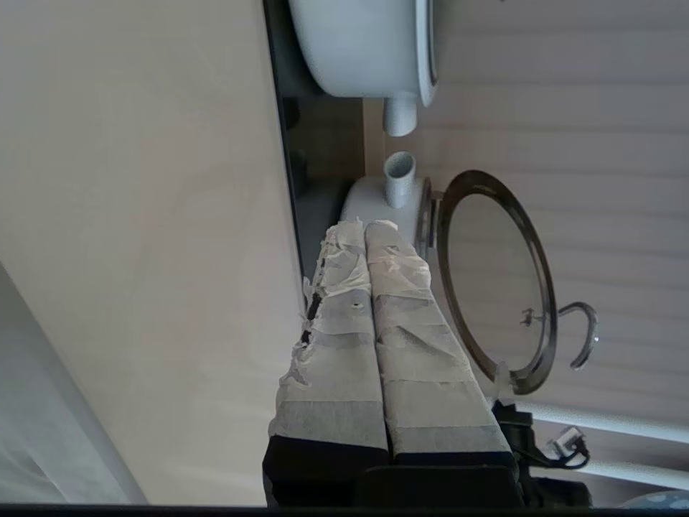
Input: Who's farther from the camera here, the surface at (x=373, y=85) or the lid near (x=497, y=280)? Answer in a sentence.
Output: Comparing how far the surface at (x=373, y=85) and the lid near (x=497, y=280) are from the camera, the farther is the lid near (x=497, y=280).
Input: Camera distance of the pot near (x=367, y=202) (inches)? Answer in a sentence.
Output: The pot near (x=367, y=202) has a depth from the camera of 26.4 inches.
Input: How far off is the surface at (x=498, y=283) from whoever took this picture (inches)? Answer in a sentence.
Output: Judging by eye, the surface at (x=498, y=283) is 38.1 inches from the camera.
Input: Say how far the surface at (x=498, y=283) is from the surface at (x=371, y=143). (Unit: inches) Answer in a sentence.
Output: The surface at (x=498, y=283) and the surface at (x=371, y=143) sit about 15.5 inches from each other.
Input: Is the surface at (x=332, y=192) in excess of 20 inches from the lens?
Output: yep
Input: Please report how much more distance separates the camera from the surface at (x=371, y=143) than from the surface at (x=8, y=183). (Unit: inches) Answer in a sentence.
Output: With the surface at (x=8, y=183) set to zero depth, the surface at (x=371, y=143) sits at 26.2 inches.
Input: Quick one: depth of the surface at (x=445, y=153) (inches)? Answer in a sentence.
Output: From where the picture was taken, the surface at (x=445, y=153) is about 33.6 inches away.
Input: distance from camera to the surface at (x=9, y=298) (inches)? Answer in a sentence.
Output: The surface at (x=9, y=298) has a depth from the camera of 6.9 inches.
